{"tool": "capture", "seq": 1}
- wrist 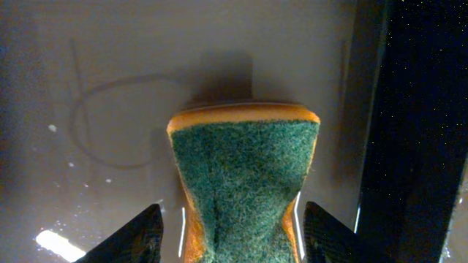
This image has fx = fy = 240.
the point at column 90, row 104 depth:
10.2 cm
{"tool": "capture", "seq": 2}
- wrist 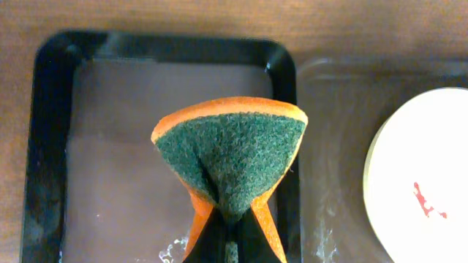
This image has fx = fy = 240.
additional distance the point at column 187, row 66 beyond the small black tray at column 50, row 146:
3.9 cm
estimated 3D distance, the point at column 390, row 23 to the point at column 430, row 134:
12.5 cm
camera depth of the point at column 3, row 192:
19.0 cm
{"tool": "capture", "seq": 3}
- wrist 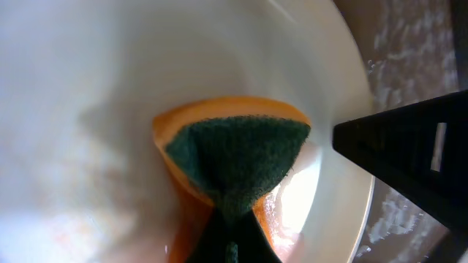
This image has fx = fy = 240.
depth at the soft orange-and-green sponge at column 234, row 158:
8.5 cm
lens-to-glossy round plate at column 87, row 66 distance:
8.6 cm
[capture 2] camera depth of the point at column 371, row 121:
23.6 cm
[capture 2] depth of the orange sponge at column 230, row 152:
7.9 cm
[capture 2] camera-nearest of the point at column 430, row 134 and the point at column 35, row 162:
The point at column 35, row 162
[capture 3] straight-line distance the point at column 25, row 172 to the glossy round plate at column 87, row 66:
4.2 cm
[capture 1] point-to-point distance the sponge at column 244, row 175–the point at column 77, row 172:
7.9 cm
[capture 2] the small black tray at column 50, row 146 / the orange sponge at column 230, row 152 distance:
17.3 cm
